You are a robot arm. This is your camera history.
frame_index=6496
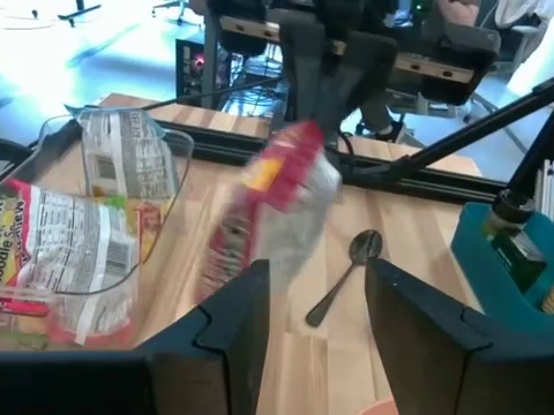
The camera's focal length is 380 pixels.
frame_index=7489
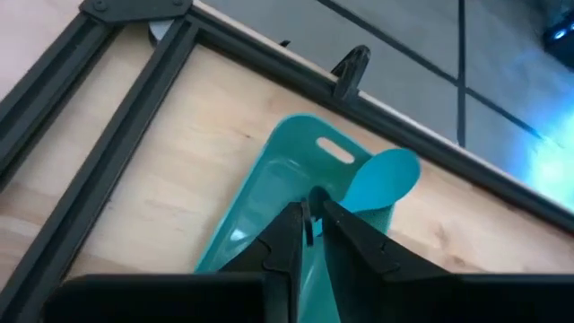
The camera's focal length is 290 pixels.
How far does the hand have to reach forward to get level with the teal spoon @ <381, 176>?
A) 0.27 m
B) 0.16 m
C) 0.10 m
C
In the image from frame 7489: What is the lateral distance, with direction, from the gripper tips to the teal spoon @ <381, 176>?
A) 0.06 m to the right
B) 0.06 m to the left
A
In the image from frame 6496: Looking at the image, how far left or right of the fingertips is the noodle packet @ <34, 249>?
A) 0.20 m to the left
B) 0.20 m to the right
A
